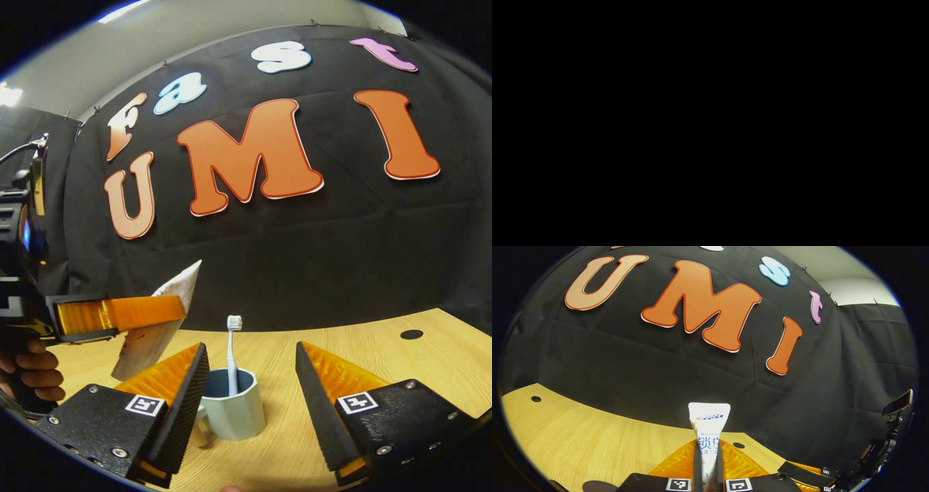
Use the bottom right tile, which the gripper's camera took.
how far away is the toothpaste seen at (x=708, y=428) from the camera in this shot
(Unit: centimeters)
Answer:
12.3 cm
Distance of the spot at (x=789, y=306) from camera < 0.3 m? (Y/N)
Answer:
N
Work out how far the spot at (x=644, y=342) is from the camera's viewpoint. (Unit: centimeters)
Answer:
43.6 cm
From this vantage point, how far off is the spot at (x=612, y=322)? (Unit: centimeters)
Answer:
37.1 cm
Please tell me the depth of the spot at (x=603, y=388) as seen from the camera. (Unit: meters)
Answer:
0.411 m
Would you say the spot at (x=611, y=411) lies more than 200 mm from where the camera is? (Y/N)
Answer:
Y
